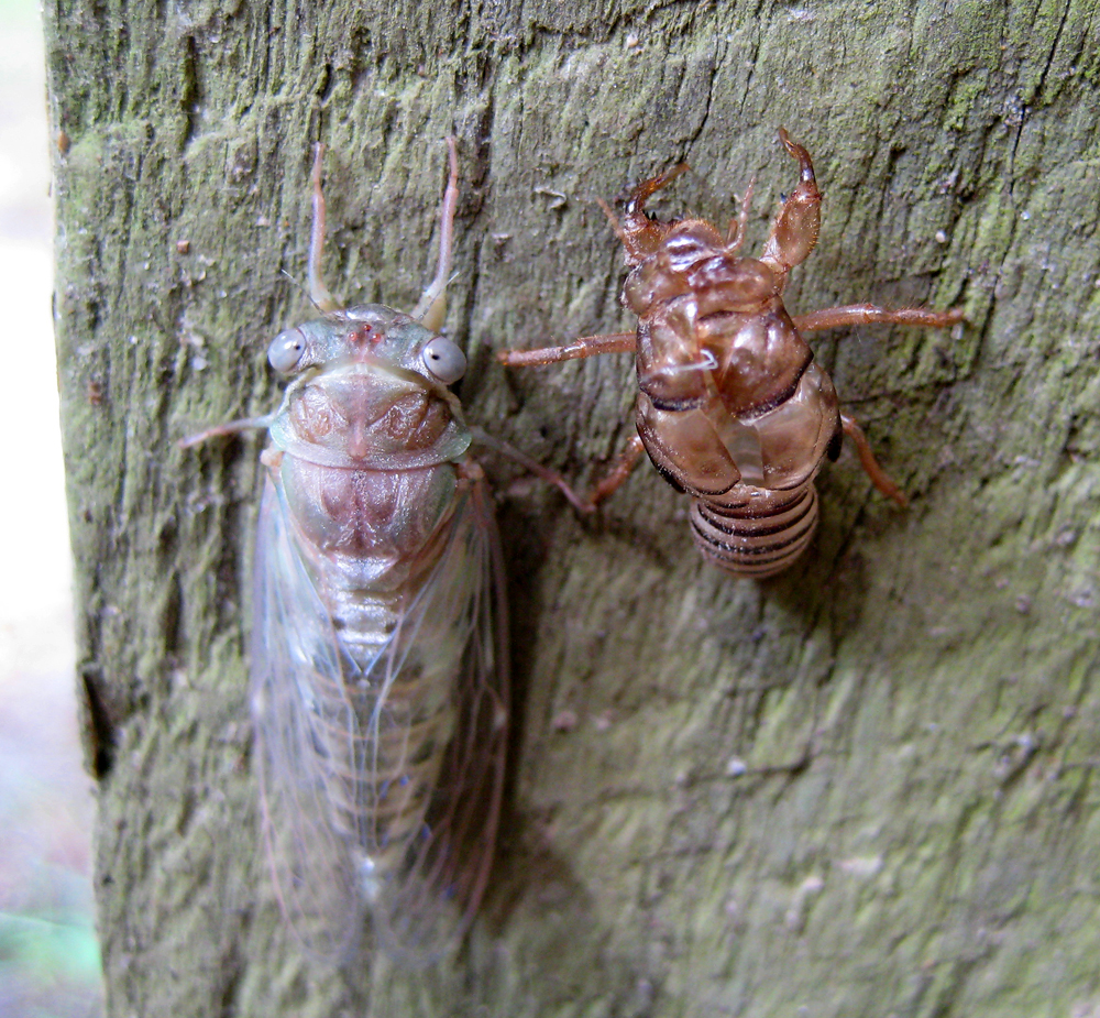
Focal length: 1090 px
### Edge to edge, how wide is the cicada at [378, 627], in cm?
The cicada at [378, 627] is approximately 1.8 cm in width.

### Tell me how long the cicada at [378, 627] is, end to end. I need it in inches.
In the real world, the longest dimension of the cicada at [378, 627] is about 2.3 in.

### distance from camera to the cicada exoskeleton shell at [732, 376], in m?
The depth of the cicada exoskeleton shell at [732, 376] is 0.067 m.

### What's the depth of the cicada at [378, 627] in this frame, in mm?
Looking through the camera, the cicada at [378, 627] is about 76 mm away.

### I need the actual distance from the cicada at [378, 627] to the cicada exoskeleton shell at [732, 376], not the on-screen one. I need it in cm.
The real-world distance between the cicada at [378, 627] and the cicada exoskeleton shell at [732, 376] is approximately 3.0 cm.

